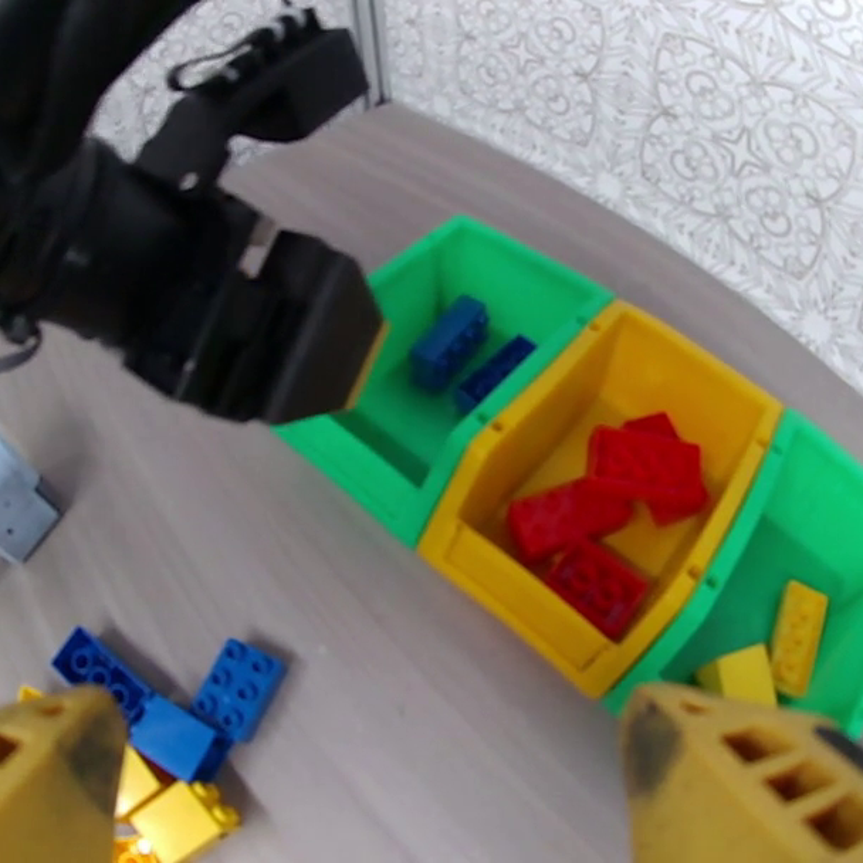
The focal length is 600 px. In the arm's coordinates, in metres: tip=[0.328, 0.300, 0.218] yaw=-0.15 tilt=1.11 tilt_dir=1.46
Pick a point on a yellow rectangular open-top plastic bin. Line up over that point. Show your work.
Yellow rectangular open-top plastic bin: at (629, 366)
Going straight down, the gripper lands at: (427, 784)
Offset right in the picture ≈ 0.136 m
Offset up in the picture ≈ 0.219 m
Picture right, in the arm's axes = (cos(yaw), sin(yaw)) = (cos(-0.15), sin(-0.15)) = (0.989, -0.149)
Picture up, in the arm's axes = (-sin(yaw), cos(yaw)) = (0.149, 0.989)
Move = offset right × picture right + offset up × picture up = 0.136 × (0.989, -0.149) + 0.219 × (0.149, 0.989) = (0.167, 0.196) m
Target = tip + move = (0.328, 0.300) + (0.167, 0.196) = (0.495, 0.496) m
Length of the move = √(0.167² + 0.196²) = 0.257 m
Already lined up (within 0.02 m)? 0.257 ≥ 0.02, so no
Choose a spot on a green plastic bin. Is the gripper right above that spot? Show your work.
Green plastic bin: at (369, 453)
Going straight down, the gripper lands at: (427, 784)
Offset right in the picture ≈ -0.022 m
Offset up in the picture ≈ 0.166 m
Picture right, in the arm's axes = (cos(yaw), sin(yaw)) = (cos(-0.15), sin(-0.15)) = (0.989, -0.149)
Picture up, in the arm's axes = (-sin(yaw), cos(yaw)) = (0.149, 0.989)
Move = offset right × picture right + offset up × picture up = -0.022 × (0.989, -0.149) + 0.166 × (0.149, 0.989) = (0.003, 0.167) m
Target = tip + move = (0.328, 0.300) + (0.003, 0.167) = (0.331, 0.467) m
Length of the move = √(0.003² + 0.167²) = 0.167 m
Lined up (within 0.02 m)? 0.167 ≥ 0.02, so no
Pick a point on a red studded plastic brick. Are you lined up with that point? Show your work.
Red studded plastic brick: at (547, 520)
Going straight down, the gripper lands at: (427, 784)
Offset right in the picture ≈ 0.070 m
Offset up in the picture ≈ 0.131 m
Picture right, in the arm's axes = (cos(yaw), sin(yaw)) = (cos(-0.15), sin(-0.15)) = (0.989, -0.149)
Picture up, in the arm's axes = (-sin(yaw), cos(yaw)) = (0.149, 0.989)
Move = offset right × picture right + offset up × picture up = 0.070 × (0.989, -0.149) + 0.131 × (0.149, 0.989) = (0.089, 0.119) m
Target = tip + move = (0.328, 0.300) + (0.089, 0.119) = (0.417, 0.419) m
Length of the move = √(0.089² + 0.119²) = 0.149 m
Lined up (within 0.02 m)? 0.149 ≥ 0.02, so no
